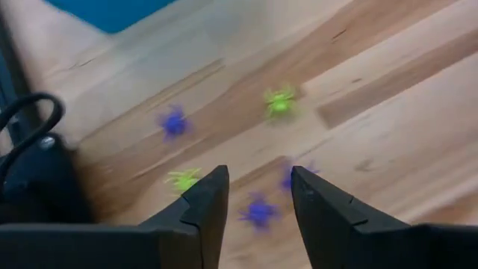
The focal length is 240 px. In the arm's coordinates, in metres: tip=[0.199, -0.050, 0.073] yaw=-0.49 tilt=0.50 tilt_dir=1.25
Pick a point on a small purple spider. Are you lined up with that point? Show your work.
Small purple spider: pixel (173, 122)
Going straight down, the gripper lands at: (263, 175)
Offset right in the image ≈ -0.078 m
Offset up in the image ≈ 0.046 m
Image right, in the arm's axes = (cos(yaw), sin(yaw)) = (cos(-0.49), sin(-0.49)) = (0.882, -0.471)
Image up, in the arm's axes = (-sin(yaw), cos(yaw)) = (0.471, 0.882)
Move = offset right × image right + offset up × image up = -0.078 × (0.882, -0.471) + 0.046 × (0.471, 0.882) = (-0.047, 0.077) m
New position = tip + move = (0.199, -0.050) + (-0.047, 0.077) = (0.152, 0.027) m
Length of the move = √((-0.047)² + 0.077²) = 0.090 m
Lined up (within 0.02 m)? 0.090 ≥ 0.02, so no
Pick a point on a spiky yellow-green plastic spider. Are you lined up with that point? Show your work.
Spiky yellow-green plastic spider: pixel (279, 99)
Going straight down, the gripper lands at: (263, 175)
Offset right in the image ≈ 0.014 m
Offset up in the image ≈ 0.063 m
Image right, in the arm's axes = (cos(yaw), sin(yaw)) = (cos(-0.49), sin(-0.49)) = (0.882, -0.471)
Image up, in the arm's axes = (-sin(yaw), cos(yaw)) = (0.471, 0.882)
Move = offset right × image right + offset up × image up = 0.014 × (0.882, -0.471) + 0.063 × (0.471, 0.882) = (0.042, 0.049) m
New position = tip + move = (0.199, -0.050) + (0.042, 0.049) = (0.241, -0.001) m
Length of the move = √(0.042² + 0.049²) = 0.065 m
Lined up (within 0.02 m)? 0.065 ≥ 0.02, so no
